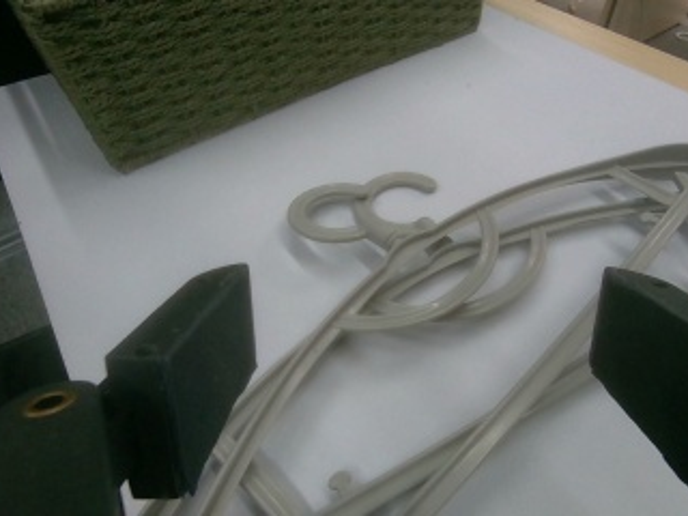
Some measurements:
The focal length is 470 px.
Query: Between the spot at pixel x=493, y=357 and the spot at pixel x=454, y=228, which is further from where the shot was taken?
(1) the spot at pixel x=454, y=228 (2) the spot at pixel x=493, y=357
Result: 1
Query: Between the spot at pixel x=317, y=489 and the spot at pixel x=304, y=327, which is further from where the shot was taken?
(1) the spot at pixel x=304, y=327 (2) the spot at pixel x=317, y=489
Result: 1
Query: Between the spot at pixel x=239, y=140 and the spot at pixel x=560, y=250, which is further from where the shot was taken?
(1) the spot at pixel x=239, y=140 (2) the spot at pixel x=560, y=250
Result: 1
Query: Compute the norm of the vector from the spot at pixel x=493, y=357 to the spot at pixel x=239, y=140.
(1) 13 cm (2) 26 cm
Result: 2
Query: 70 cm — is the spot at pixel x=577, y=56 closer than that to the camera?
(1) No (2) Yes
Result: 2
